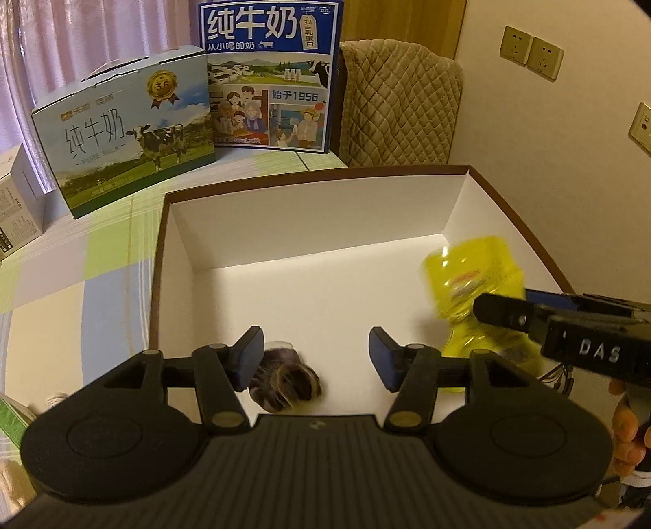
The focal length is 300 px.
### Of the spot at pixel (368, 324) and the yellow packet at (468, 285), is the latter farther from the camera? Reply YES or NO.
NO.

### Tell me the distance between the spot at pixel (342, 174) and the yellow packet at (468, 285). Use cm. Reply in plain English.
The segment joining the spot at pixel (342, 174) and the yellow packet at (468, 285) has a length of 17.1 centimeters.

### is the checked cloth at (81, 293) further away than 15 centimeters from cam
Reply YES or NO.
YES.

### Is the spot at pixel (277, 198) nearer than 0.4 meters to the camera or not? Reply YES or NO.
YES.

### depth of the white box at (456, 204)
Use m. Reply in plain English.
The depth of the white box at (456, 204) is 0.368 meters.

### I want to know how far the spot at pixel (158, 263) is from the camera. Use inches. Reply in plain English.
In camera coordinates, the spot at pixel (158, 263) has a depth of 8.3 inches.

